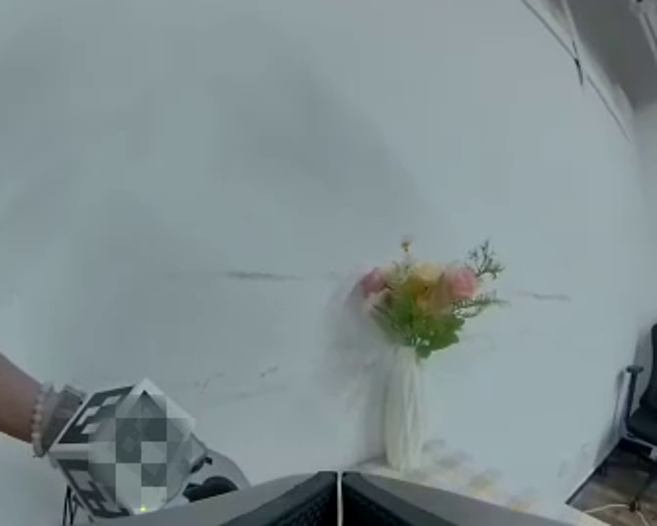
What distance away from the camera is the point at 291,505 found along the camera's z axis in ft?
0.24

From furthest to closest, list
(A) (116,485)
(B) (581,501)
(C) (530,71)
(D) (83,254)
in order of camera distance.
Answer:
(B) (581,501) → (C) (530,71) → (D) (83,254) → (A) (116,485)

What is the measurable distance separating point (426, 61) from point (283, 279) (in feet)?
1.74

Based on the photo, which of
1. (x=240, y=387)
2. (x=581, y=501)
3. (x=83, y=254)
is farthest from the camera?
(x=581, y=501)

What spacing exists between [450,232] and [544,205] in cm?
42.5

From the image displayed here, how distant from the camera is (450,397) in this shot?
1.758ft

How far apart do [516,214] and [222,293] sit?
68.1cm

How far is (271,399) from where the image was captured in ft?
1.27

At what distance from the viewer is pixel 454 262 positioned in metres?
0.55

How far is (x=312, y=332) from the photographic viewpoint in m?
0.42

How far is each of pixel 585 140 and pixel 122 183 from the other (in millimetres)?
1440

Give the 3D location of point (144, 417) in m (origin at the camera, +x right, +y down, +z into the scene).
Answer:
(-0.134, 0.103, 0.175)

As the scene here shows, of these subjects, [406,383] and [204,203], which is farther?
[406,383]

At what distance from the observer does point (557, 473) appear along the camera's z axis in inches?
32.41

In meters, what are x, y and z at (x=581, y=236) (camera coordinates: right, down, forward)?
(0.881, -0.133, 0.848)

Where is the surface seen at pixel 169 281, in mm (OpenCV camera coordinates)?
(-195, 18, 346)

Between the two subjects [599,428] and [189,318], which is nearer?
[189,318]

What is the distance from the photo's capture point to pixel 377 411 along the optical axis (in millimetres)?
460

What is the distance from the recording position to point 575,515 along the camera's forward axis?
0.782 ft

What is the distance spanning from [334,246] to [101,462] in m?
0.37

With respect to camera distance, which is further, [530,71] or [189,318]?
[530,71]

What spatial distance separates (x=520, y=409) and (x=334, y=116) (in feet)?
2.78

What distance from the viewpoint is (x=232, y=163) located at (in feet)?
1.27
